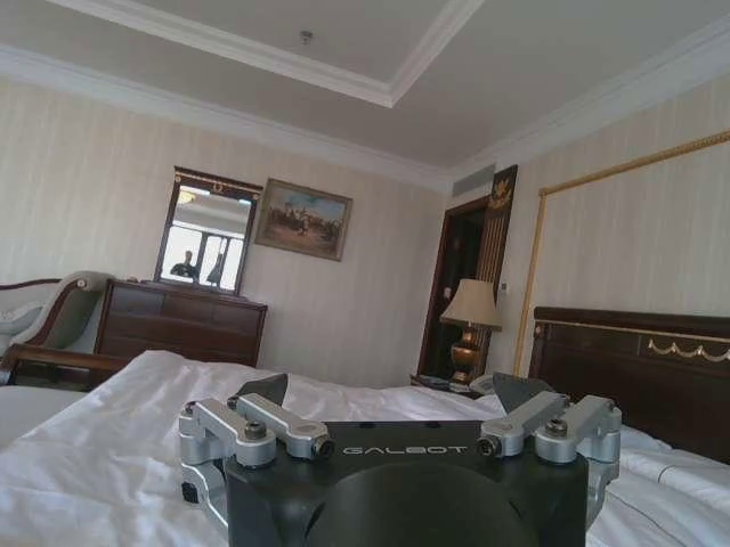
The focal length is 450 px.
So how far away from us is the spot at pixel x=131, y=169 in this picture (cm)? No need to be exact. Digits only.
365
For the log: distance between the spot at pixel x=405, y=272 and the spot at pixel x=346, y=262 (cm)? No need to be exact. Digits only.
59
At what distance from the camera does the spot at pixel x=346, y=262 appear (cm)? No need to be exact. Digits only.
416
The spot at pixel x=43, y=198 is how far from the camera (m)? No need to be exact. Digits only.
3.46
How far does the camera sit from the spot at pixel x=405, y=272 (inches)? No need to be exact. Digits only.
170
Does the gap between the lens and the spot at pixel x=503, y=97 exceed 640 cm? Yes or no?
no
